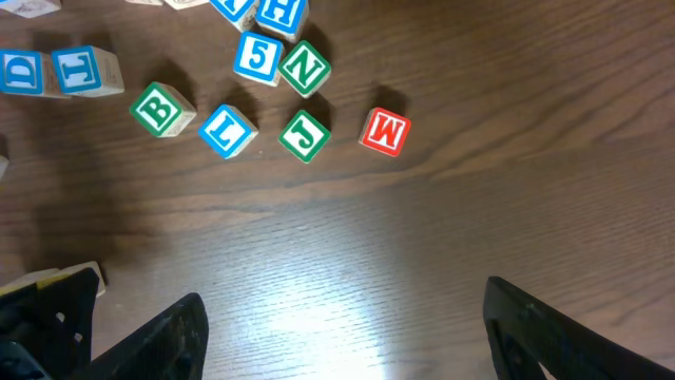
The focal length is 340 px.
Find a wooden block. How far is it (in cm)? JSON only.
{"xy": [387, 126], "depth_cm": 25.9}
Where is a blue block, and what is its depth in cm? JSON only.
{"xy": [228, 131], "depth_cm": 25.7}
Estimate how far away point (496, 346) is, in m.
0.088
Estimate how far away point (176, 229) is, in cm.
30.0
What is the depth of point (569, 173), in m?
0.300
